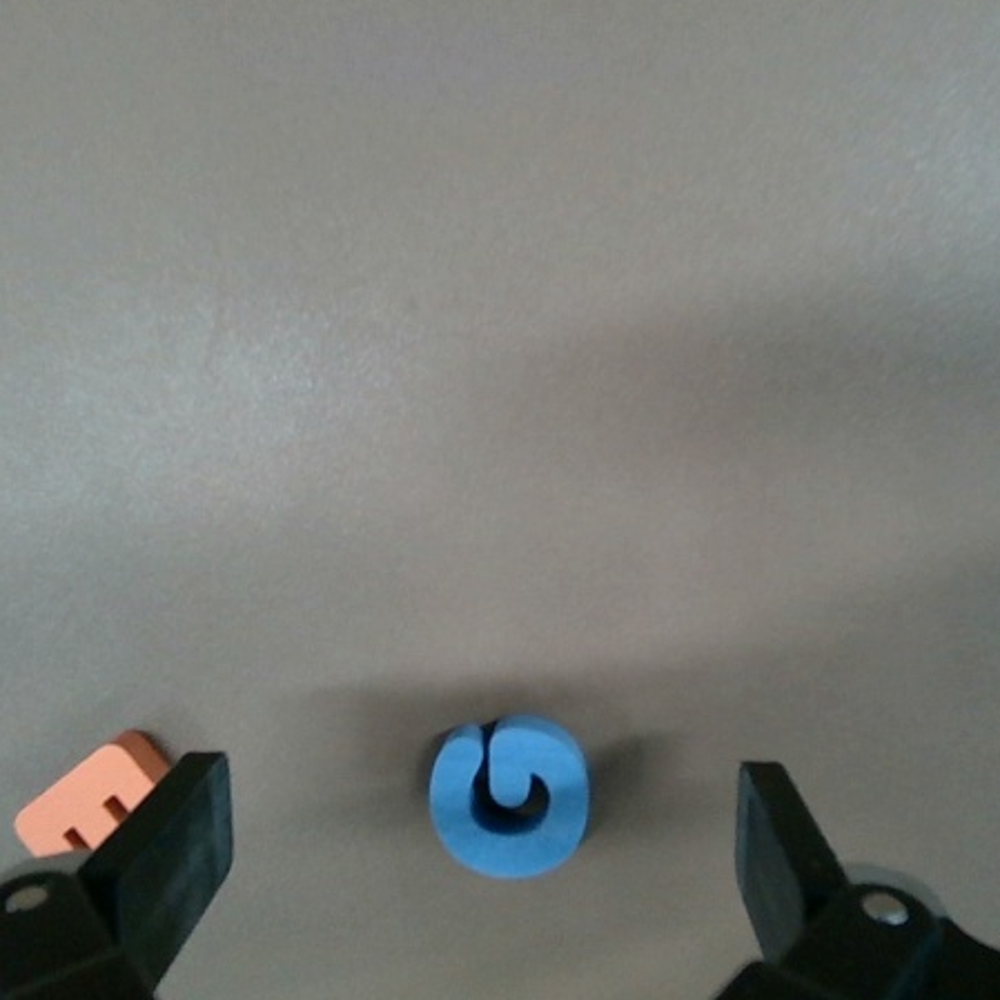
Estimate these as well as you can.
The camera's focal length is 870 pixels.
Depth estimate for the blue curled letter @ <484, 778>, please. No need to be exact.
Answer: 18 centimetres
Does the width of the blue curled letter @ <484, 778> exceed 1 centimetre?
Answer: yes
